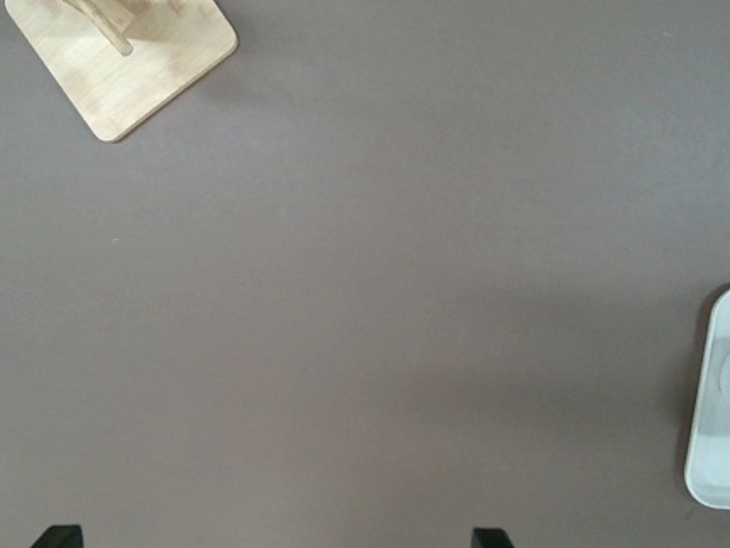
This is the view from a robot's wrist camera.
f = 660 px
**Question:** Can you tell how far the spot at pixel x=147, y=80 is from the camera? Tell me briefly.
**Answer:** The camera is 23.6 inches from the spot at pixel x=147, y=80.

**Question:** What's the 3D distance the spot at pixel x=462, y=378 to the spot at pixel x=298, y=334? Tell me briefly.
**Answer:** ~6.5 inches

**Question:** What is the distance between the camera and the spot at pixel x=73, y=362? Tell me briefly.
**Answer:** About 25.0 inches.

**Question:** How far is the spot at pixel x=462, y=378 from where the picture was taken? Tell me briefly.
**Answer:** The depth is 25.1 inches.

**Question:** i need the depth for the spot at pixel x=524, y=295
Tell me briefly.
**Answer:** 24.7 inches or so.

**Question:** What's the camera depth reading for the spot at pixel x=298, y=334? Tell me briefly.
**Answer:** It's roughly 24.9 inches from the lens.

**Question:** What is the depth value of the spot at pixel x=492, y=158? Tell me briefly.
**Answer:** It's about 24.2 inches away.

